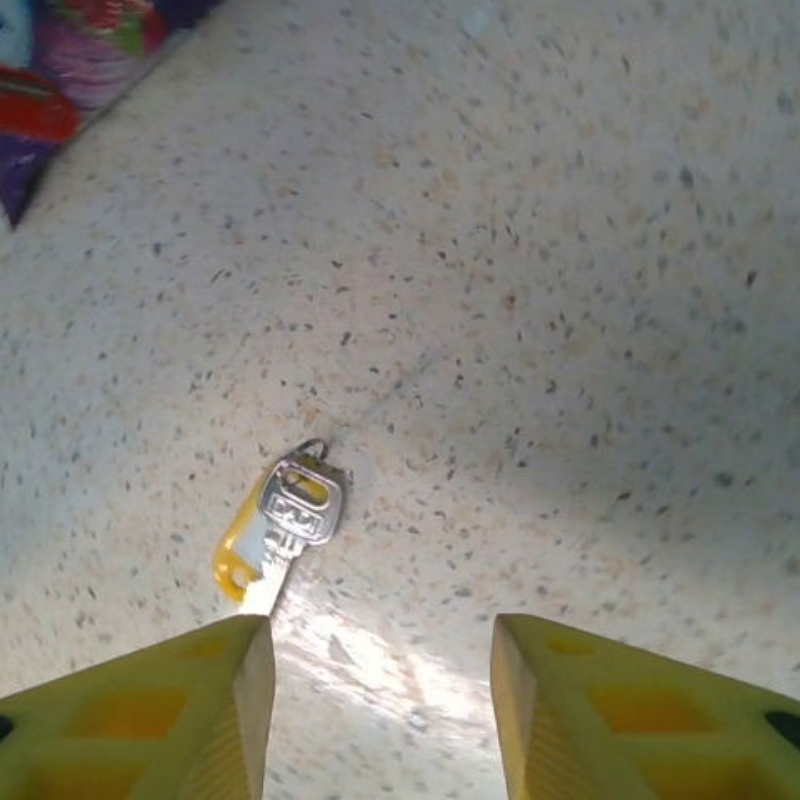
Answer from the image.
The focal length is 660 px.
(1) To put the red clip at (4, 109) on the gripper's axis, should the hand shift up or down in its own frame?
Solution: up
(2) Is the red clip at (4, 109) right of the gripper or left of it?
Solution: left
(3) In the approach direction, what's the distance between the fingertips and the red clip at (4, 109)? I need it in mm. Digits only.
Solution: 149
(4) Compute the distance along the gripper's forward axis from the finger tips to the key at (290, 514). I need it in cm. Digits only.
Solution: 8.6
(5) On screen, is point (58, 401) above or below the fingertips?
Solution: above
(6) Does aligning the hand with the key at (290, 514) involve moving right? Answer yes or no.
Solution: no
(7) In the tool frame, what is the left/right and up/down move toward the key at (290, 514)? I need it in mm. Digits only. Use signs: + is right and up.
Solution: -25, -38
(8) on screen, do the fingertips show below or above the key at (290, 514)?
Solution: below
